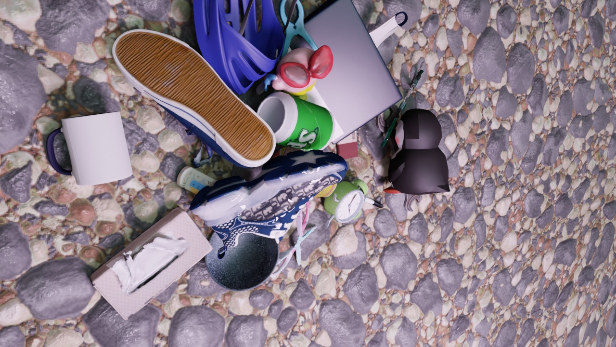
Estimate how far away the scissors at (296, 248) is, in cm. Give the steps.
Edge pixels: (309, 201), (277, 275)
Actual size parallel to the image plane: about 15.6 cm
Size in the image = sqrt((309 - 277)^2 + (275 - 201)^2) = 81 px
Focal length: about 440 px
Depth = focal length * actual size / size in the image = 440 * 15.6 / 81 = 84.7 cm
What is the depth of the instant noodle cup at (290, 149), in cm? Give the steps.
Edge pixels: (278, 148), (330, 195)
Actual size parallel to the image plane: about 13.4 cm
Size in the image = sqrt((330 - 278)^2 + (195 - 148)^2) = 70 px
Depth = focal length * actual size / size in the image = 440 * 13.4 / 70 = 84.2 cm
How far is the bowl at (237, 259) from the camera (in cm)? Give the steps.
Edge pixels: (204, 260), (277, 260)
Actual size parallel to the image plane: about 13.3 cm
Size in the image = 277 - 204 = 73 px
Depth = focal length * actual size / size in the image = 440 * 13.3 / 73 = 80.2 cm
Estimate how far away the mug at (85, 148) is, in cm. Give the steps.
Edge pixels: (47, 157), (126, 144)
Actual size parallel to the image plane: about 11.8 cm
Size in the image = sqrt((126 - 47)^2 + (157 - 144)^2) = 80 px
Depth = focal length * actual size / size in the image = 440 * 11.8 / 80 = 64.9 cm
